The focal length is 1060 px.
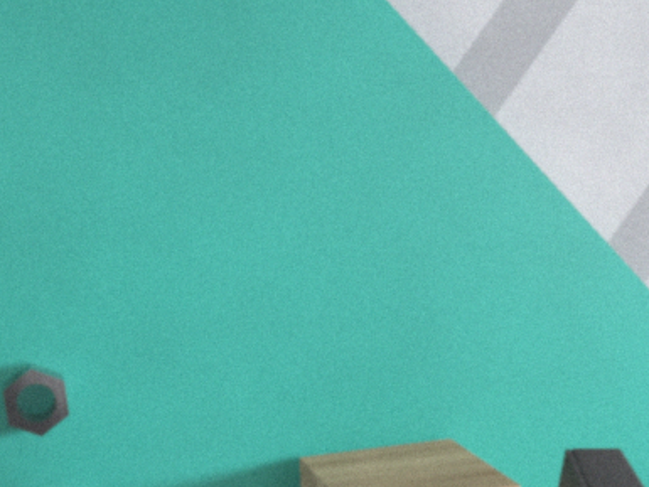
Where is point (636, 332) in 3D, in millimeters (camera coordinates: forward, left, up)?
(197, -55, -16)

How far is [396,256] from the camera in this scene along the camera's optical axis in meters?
0.18

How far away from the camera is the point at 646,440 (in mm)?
200

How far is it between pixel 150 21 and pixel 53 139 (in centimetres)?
2.4

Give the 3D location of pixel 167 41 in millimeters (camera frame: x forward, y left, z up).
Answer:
(167, 25, 32)

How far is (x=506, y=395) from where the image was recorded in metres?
0.19

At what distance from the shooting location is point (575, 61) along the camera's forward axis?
19.1 cm

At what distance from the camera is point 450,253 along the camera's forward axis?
0.18m

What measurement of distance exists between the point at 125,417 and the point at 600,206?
9.1 cm

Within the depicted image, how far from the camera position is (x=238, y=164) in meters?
0.17

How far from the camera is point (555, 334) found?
193 mm

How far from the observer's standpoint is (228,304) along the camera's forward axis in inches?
6.86
